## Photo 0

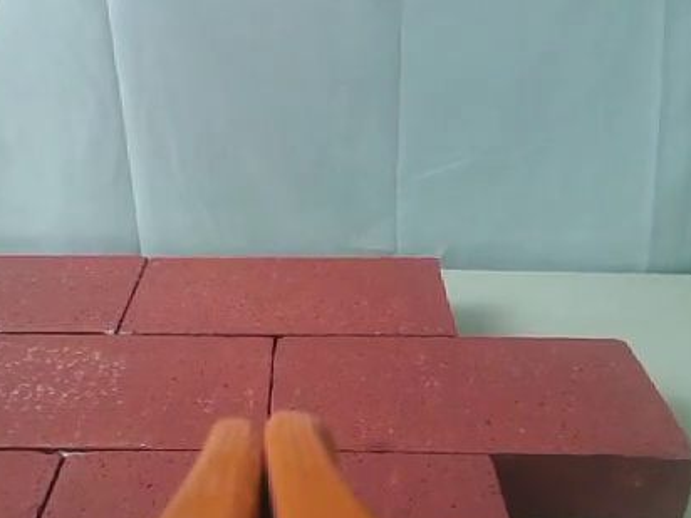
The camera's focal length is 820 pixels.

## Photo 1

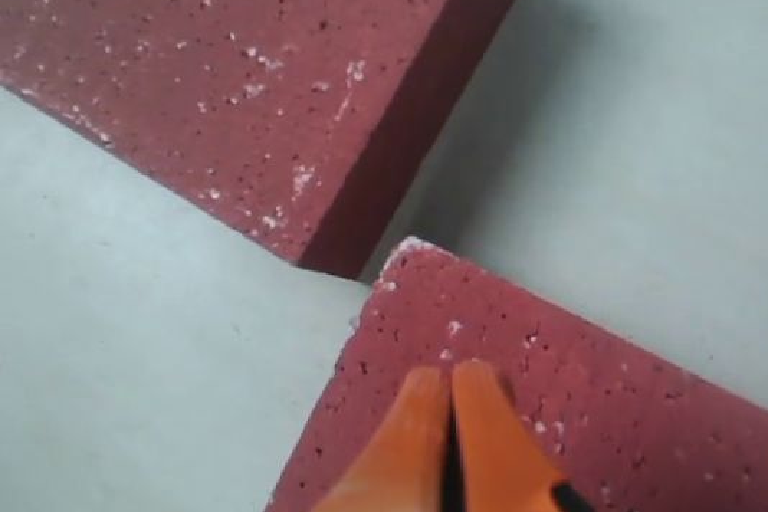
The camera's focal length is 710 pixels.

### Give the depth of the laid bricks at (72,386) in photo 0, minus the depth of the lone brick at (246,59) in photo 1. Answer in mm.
331 millimeters

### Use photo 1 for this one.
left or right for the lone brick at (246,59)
left

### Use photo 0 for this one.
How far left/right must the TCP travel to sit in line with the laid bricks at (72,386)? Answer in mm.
left 122 millimeters

